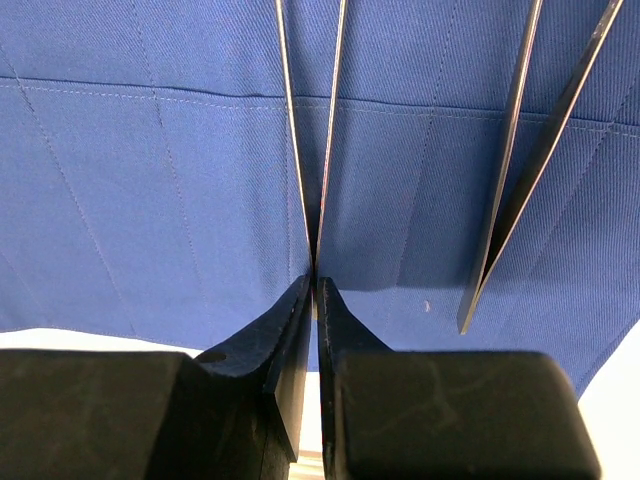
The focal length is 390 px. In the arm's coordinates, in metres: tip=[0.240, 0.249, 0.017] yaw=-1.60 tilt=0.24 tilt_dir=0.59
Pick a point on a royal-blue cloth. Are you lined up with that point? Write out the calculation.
Royal-blue cloth: pixel (152, 225)
Where the gripper would land: (315, 278)
Error right in the picture ≈ -0.061 m
Error up in the picture ≈ 0.020 m
Picture right, in the arm's axes = (cos(yaw), sin(yaw)) = (cos(-1.60), sin(-1.60)) = (-0.029, -1.000)
Picture up, in the arm's axes = (-sin(yaw), cos(yaw)) = (1.000, -0.029)
Move = error right × picture right + error up × picture up = -0.061 × (-0.029, -1.000) + 0.020 × (1.000, -0.029) = (0.022, 0.060) m
New position = tip + move = (0.240, 0.249) + (0.022, 0.060) = (0.262, 0.309) m
Length of the move = √(0.022² + 0.060²) = 0.064 m
Lined up (within 0.02 m)? 0.064 ≥ 0.02, so no
